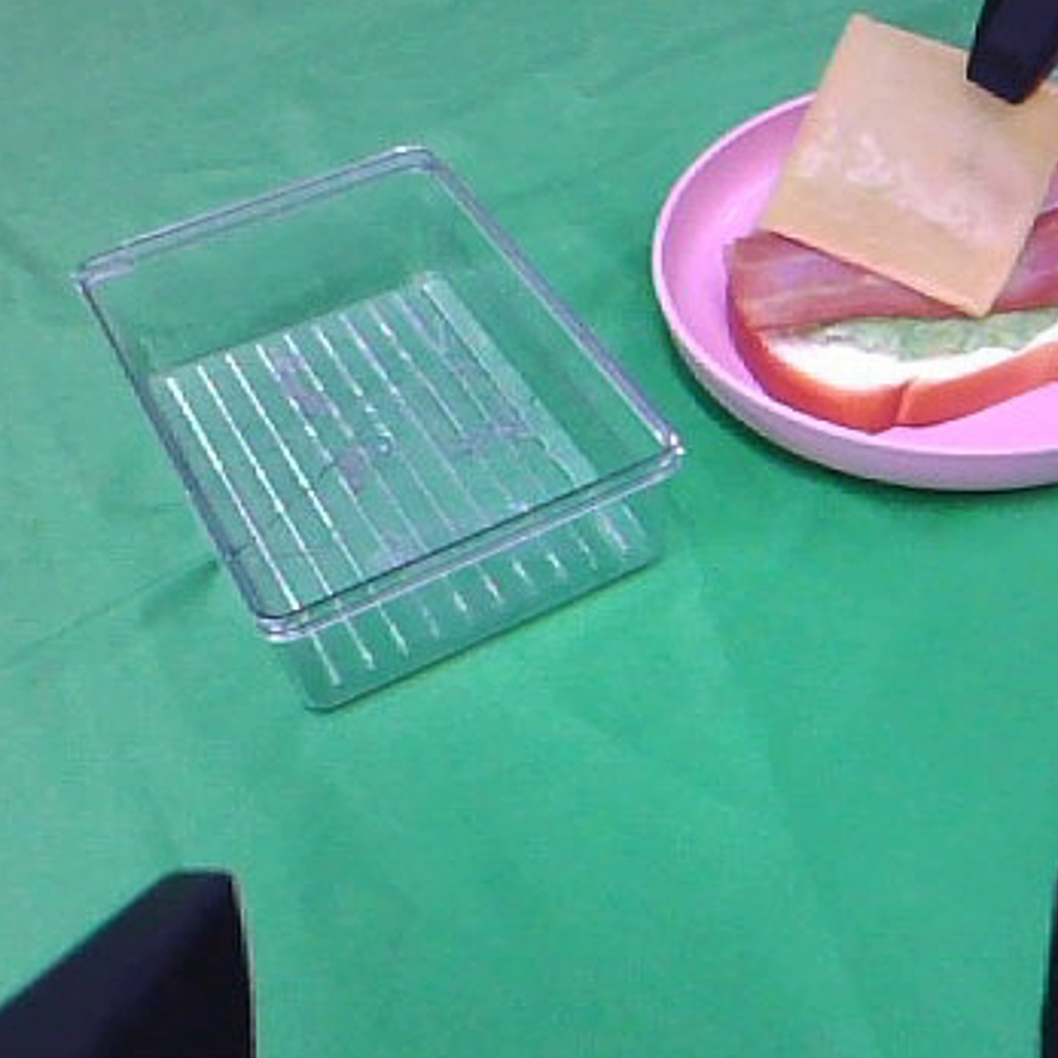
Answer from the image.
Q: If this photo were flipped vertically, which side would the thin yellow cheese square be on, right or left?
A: Right.
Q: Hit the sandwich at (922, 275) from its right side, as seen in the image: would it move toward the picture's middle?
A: Yes.
